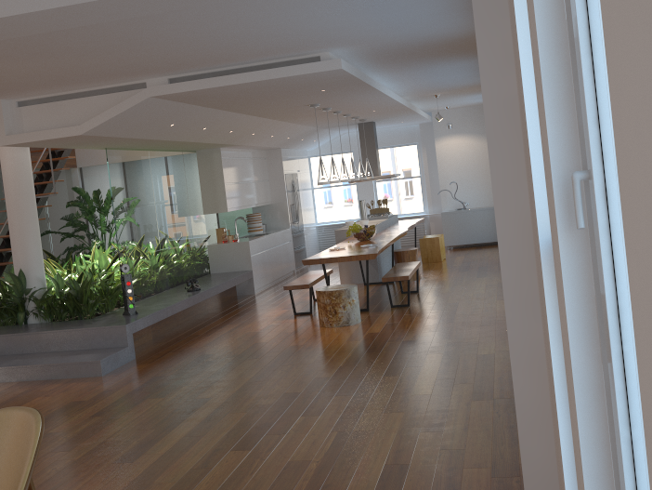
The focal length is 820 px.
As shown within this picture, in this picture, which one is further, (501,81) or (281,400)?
(281,400)

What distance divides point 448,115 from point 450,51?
8142 millimetres

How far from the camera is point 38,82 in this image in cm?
702

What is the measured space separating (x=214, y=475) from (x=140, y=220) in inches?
243

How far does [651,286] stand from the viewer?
521 mm

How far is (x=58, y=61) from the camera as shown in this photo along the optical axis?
6.17 metres

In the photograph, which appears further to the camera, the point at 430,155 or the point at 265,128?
the point at 430,155

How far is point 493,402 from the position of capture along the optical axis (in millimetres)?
5511

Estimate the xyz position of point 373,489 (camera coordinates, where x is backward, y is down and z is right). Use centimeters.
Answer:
(-422, 123, 24)

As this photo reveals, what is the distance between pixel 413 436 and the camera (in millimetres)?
4985

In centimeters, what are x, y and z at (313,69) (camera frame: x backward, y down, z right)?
(-712, -153, -11)

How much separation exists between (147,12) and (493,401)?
3.30 m

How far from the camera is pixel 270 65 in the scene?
24.2ft

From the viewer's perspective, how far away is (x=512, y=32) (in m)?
2.82

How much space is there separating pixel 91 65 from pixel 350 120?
7.35m

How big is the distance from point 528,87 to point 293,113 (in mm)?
8790

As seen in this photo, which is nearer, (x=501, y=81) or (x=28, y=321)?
(x=501, y=81)

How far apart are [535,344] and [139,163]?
824 cm

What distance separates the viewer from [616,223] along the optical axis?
4.17ft

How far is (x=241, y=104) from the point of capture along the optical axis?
9046 mm

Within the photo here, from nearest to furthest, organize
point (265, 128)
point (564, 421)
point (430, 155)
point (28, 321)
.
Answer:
1. point (564, 421)
2. point (28, 321)
3. point (265, 128)
4. point (430, 155)

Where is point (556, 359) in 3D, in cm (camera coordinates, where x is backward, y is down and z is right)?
(-243, 33, 67)

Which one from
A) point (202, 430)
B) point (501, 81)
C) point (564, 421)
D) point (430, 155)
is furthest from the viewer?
point (430, 155)
